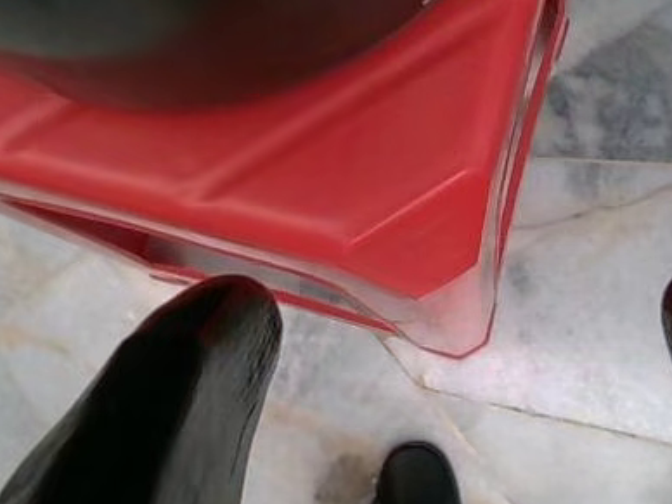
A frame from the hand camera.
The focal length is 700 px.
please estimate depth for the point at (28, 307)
70.9 centimetres
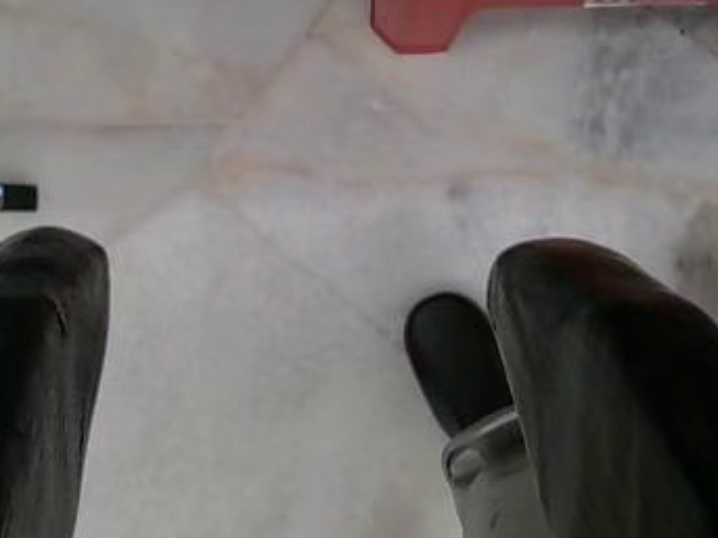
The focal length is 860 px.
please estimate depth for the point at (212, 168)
67.5 centimetres
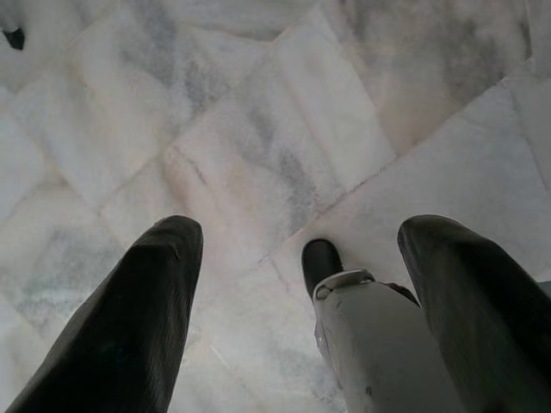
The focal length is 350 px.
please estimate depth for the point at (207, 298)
66.3 centimetres
